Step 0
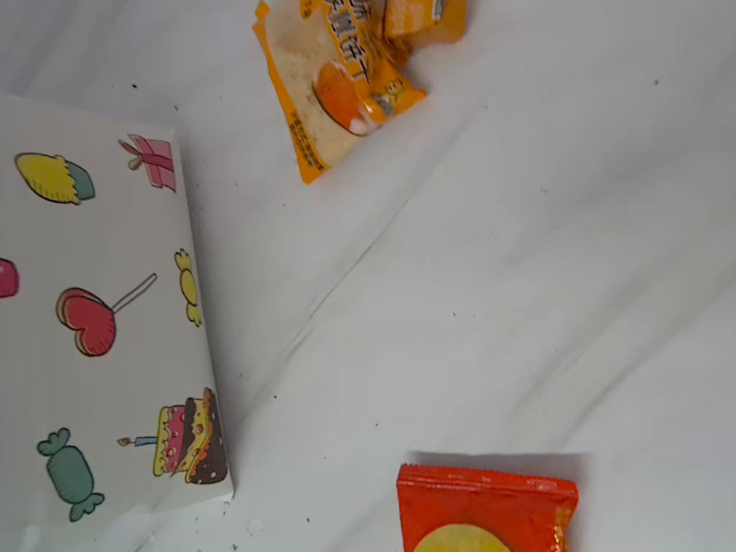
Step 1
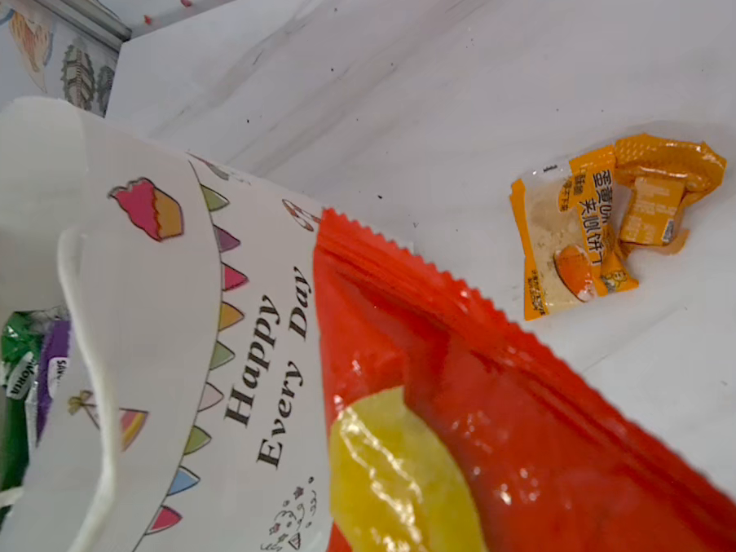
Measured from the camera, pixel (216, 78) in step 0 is 362 mm away.
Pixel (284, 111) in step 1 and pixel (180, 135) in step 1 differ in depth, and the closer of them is pixel (284, 111) in step 1.
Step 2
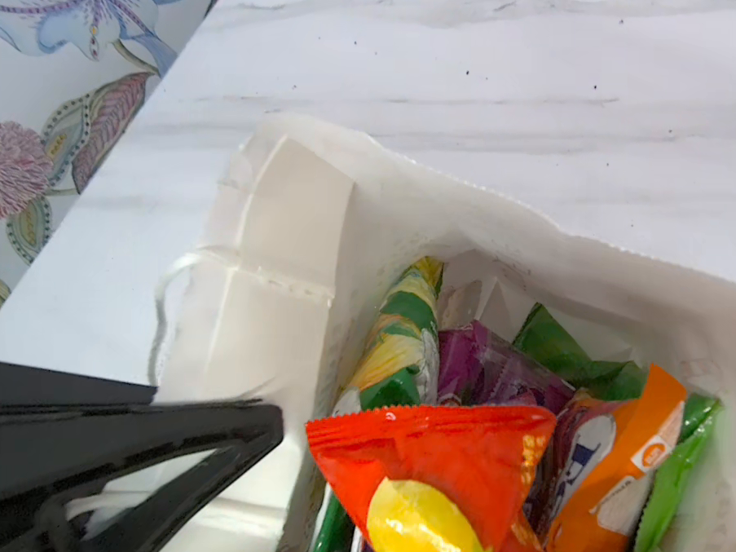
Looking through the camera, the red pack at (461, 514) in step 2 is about 152 mm away.
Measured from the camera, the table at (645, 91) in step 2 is 424 mm away.
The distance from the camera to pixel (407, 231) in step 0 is 272 mm.
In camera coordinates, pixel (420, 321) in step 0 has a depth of 265 mm.
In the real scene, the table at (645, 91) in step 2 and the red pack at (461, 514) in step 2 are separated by 398 mm, point to point.
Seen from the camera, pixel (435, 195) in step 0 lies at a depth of 263 mm.
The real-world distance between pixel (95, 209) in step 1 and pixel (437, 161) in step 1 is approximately 300 mm.
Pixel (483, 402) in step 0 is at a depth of 242 mm.
